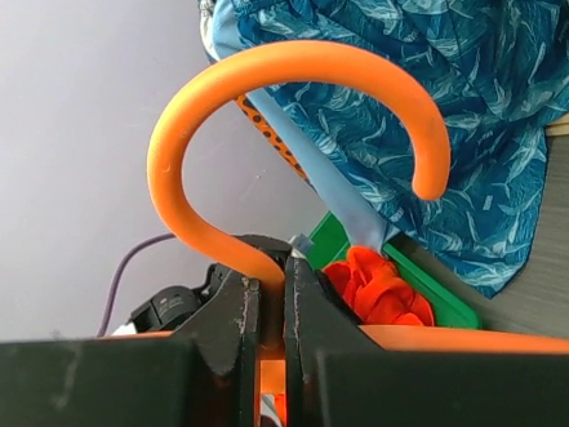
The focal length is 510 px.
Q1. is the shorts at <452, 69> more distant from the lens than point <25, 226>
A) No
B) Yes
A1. A

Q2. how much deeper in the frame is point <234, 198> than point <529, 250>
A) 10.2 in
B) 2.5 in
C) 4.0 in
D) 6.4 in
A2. A

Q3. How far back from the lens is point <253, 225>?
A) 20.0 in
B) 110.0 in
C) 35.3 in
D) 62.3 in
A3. C

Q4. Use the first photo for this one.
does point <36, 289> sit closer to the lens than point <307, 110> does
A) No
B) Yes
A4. A

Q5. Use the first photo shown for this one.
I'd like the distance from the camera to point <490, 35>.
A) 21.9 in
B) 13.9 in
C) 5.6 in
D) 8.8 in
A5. A

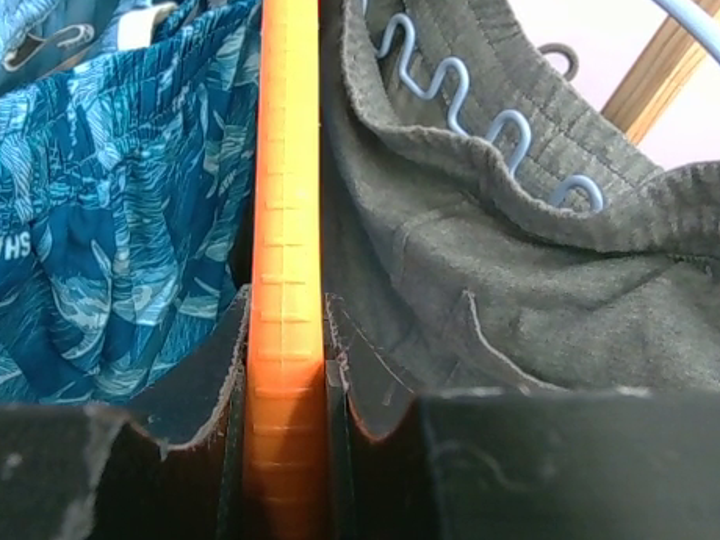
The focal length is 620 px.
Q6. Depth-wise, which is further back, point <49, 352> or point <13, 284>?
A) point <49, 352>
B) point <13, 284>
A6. A

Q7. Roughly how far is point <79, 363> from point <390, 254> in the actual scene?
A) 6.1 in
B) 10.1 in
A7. A

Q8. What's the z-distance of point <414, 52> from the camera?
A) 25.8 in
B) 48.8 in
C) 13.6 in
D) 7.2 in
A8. C

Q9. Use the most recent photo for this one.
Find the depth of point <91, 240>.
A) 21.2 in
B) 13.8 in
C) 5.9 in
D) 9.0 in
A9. D

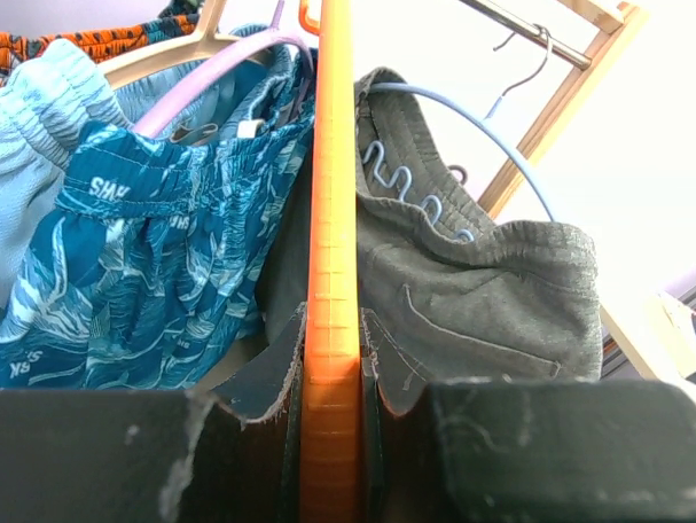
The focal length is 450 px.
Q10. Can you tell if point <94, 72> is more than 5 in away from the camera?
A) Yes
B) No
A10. A

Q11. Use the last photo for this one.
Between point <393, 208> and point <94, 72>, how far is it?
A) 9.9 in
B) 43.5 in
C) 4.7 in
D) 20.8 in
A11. A

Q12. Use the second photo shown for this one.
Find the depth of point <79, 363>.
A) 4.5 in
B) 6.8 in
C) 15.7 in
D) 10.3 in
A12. D

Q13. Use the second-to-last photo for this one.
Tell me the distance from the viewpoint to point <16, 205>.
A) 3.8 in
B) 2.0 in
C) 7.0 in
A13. C

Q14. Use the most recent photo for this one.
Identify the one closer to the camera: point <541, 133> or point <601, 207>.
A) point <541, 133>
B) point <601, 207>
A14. A

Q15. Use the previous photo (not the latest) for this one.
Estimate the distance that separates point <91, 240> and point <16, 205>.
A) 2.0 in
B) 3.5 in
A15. A

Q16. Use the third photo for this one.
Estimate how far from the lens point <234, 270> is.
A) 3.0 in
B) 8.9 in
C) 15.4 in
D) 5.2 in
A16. C

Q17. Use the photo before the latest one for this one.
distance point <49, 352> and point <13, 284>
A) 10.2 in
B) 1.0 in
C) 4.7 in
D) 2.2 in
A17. D

